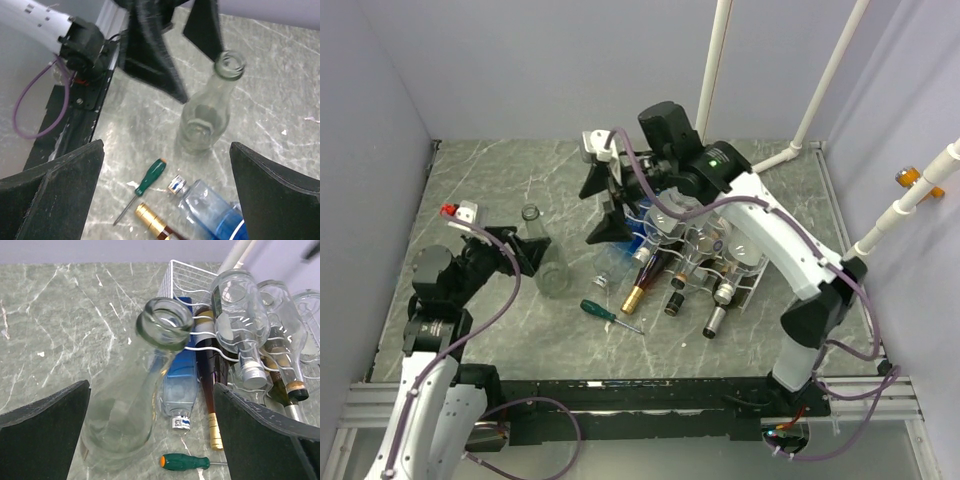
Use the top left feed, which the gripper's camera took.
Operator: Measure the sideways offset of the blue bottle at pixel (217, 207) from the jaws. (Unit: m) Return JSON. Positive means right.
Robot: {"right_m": 0.086}
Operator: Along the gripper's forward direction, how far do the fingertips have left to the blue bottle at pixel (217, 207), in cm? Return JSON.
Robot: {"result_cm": 5.0}
